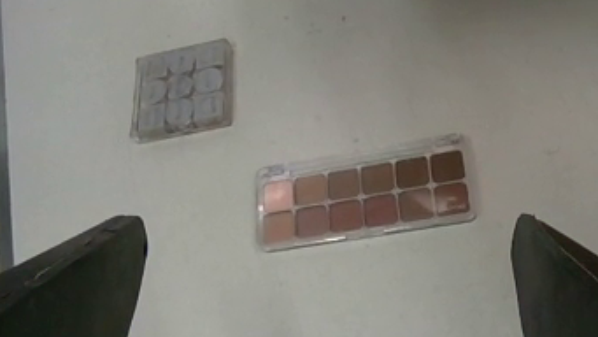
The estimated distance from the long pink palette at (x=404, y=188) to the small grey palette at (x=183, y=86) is 17.5 centimetres.
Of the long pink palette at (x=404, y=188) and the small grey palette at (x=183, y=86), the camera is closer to the long pink palette.
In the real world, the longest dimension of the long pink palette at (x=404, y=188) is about 12.8 centimetres.
